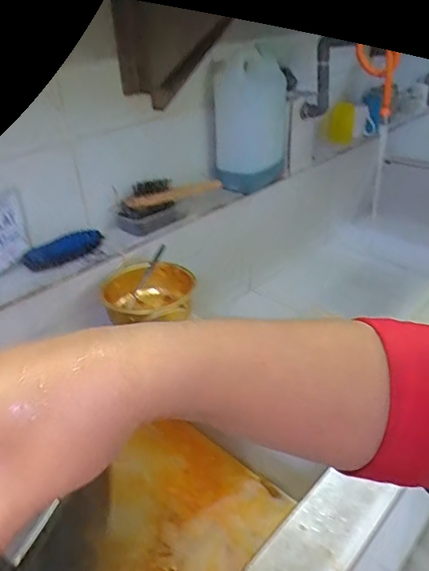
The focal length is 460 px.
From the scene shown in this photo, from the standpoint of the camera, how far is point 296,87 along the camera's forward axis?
3.318ft

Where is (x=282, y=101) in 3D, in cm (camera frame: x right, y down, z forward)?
(14.4, -38.7, 96.3)

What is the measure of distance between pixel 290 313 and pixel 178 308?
0.61m

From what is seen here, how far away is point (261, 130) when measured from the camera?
1030 mm

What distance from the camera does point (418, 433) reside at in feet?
0.82

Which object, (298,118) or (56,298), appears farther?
(298,118)

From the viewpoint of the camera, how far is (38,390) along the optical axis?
0.607ft

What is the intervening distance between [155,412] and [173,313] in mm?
562

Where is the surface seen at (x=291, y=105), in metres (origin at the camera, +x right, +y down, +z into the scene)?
(0.165, -0.387, 0.982)

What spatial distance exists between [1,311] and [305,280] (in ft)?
2.58

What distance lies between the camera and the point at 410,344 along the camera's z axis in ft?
0.84

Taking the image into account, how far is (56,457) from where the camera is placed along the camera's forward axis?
18.6 cm

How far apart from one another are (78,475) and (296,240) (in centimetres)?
104.7

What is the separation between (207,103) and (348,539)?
0.80 metres

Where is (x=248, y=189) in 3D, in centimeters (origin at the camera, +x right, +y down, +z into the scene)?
(7.7, -21.6, 103.6)

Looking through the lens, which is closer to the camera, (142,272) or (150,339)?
(150,339)

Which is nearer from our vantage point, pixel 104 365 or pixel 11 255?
pixel 104 365

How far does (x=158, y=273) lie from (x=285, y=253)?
16.88 inches

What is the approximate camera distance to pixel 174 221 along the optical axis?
0.93 m

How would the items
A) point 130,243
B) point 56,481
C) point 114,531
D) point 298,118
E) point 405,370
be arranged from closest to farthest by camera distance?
point 56,481 → point 405,370 → point 114,531 → point 130,243 → point 298,118

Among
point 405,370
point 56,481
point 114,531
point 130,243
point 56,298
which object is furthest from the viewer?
point 130,243

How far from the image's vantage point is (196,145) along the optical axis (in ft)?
3.31

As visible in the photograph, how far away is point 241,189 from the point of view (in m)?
1.03
